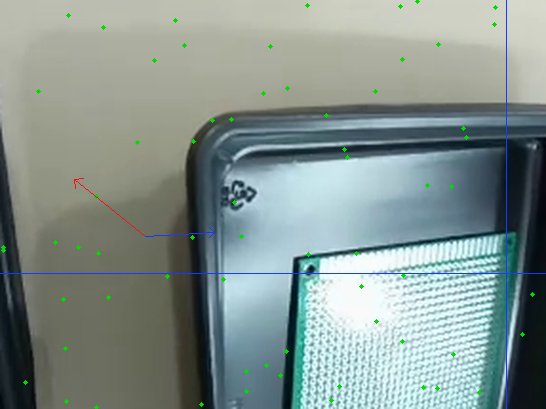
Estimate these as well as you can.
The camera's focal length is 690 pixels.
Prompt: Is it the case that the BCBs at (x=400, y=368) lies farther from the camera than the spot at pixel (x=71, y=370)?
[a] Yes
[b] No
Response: [a]

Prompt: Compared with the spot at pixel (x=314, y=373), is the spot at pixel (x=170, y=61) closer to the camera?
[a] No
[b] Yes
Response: [b]

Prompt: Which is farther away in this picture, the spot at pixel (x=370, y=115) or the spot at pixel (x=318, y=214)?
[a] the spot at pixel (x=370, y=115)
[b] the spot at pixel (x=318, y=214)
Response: [b]

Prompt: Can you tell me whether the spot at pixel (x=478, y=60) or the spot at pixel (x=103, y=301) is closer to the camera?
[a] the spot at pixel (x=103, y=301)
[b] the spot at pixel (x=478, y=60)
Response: [a]

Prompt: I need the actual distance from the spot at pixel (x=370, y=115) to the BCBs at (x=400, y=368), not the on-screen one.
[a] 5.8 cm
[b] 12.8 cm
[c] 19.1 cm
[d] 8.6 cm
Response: [d]

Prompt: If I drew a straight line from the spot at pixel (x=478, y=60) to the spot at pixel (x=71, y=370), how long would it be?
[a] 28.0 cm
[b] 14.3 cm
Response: [b]

